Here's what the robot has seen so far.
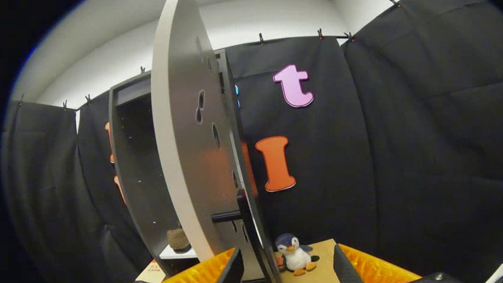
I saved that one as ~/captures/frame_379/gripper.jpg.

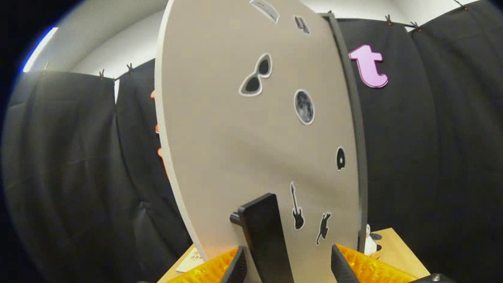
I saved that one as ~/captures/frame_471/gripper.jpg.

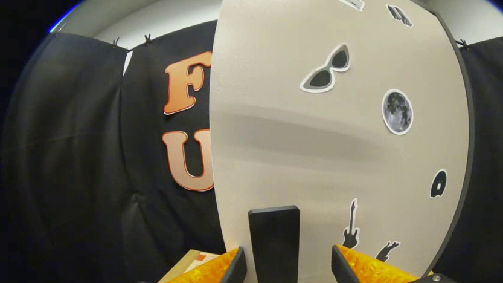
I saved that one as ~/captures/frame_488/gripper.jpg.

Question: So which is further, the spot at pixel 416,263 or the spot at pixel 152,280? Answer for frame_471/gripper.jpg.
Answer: spot at pixel 152,280

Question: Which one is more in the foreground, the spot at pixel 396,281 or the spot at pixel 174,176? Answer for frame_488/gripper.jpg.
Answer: spot at pixel 396,281

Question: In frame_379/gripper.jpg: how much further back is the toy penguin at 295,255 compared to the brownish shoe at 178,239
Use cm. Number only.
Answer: 17.8

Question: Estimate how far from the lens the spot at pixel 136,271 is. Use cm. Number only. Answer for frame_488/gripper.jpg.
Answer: 69.0

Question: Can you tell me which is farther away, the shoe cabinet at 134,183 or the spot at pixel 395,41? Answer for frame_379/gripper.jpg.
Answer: spot at pixel 395,41

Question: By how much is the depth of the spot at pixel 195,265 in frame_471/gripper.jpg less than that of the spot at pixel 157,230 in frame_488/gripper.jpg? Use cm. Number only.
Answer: 24.8

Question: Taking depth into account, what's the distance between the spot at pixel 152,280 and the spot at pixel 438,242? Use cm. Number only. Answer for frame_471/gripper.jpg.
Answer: 177.2

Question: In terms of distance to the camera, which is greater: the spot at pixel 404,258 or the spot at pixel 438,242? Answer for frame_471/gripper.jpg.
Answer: spot at pixel 438,242

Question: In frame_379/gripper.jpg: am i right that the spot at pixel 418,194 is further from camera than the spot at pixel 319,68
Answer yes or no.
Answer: no

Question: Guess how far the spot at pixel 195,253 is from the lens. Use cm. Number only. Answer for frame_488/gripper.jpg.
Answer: 69.2

